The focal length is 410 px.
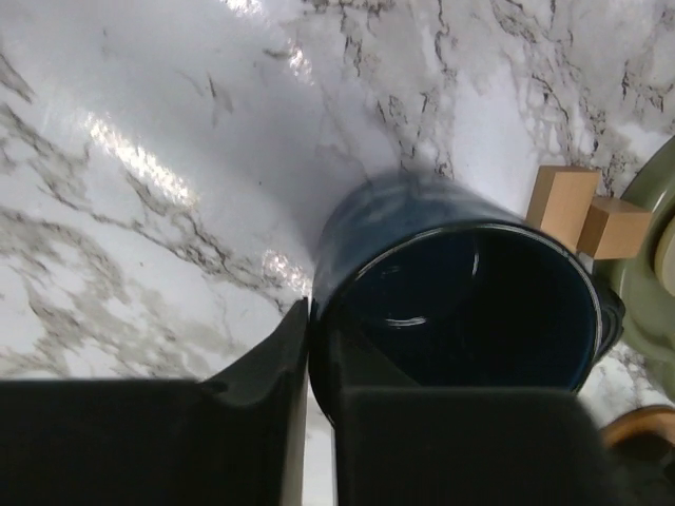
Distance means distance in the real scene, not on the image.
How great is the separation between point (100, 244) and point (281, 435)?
15.9 cm

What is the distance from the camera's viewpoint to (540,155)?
0.199 metres

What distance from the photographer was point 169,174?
17.1cm

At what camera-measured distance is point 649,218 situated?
0.196 meters

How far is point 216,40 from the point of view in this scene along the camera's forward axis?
15.3 centimetres

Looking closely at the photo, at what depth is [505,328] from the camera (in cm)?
16.7

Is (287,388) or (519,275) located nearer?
(287,388)

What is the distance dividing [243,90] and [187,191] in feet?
0.158

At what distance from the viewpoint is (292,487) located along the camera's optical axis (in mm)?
70

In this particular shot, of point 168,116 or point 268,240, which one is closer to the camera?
point 168,116

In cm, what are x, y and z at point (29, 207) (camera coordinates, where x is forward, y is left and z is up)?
(16.6, 12.7, 2.1)

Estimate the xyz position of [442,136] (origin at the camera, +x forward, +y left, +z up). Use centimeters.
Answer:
(18.5, -4.6, 5.5)

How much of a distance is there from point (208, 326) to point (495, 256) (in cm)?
14.0

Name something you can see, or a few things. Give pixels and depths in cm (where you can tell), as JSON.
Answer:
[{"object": "marble table", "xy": [157, 127], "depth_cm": 16.2}, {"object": "olive-green three-tier stand", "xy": [652, 200], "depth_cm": 20.5}, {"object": "dark-blue mug", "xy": [411, 211]}]

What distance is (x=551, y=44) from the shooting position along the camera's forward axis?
17.7cm

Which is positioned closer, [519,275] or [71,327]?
[519,275]

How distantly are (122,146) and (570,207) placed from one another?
202mm

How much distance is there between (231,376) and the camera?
80 mm
